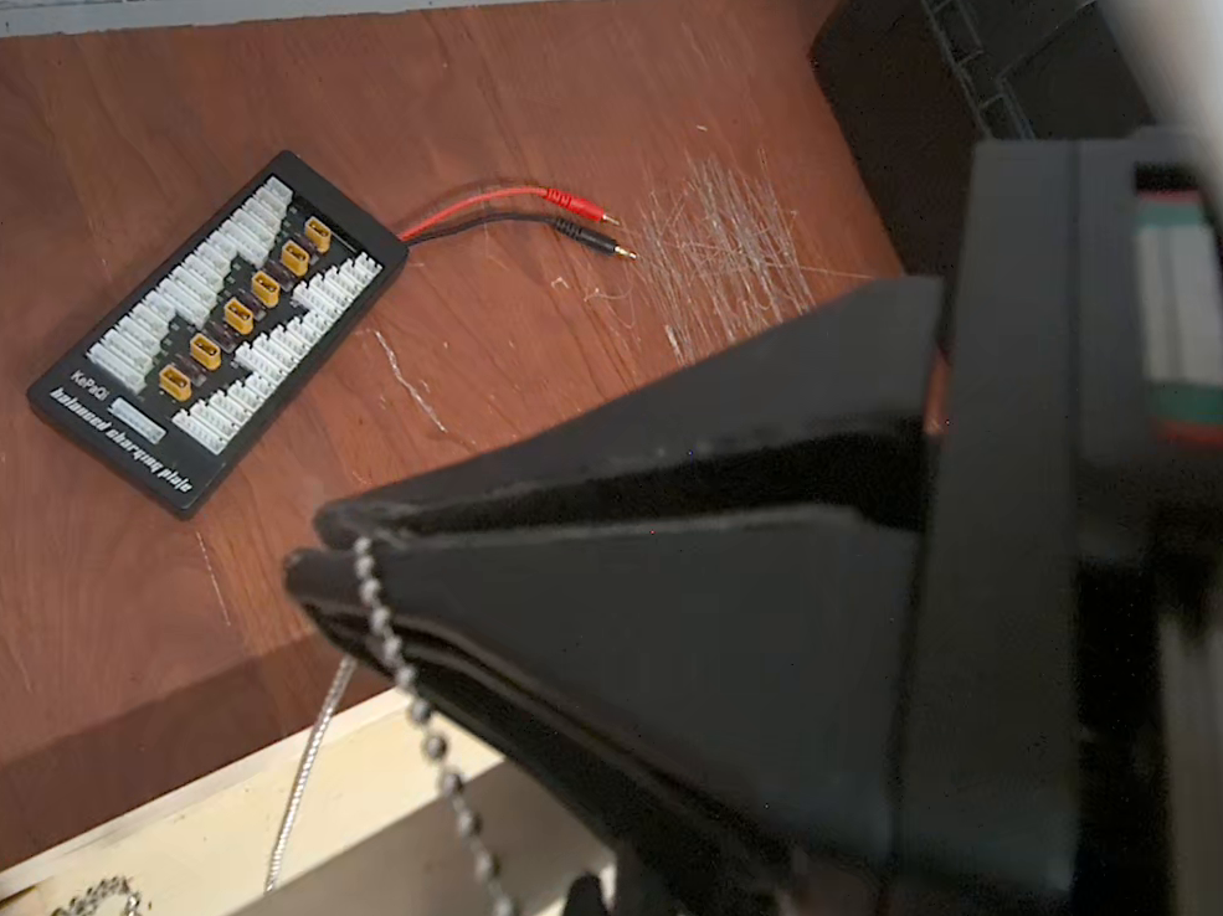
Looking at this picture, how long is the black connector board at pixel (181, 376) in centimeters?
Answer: 14.1
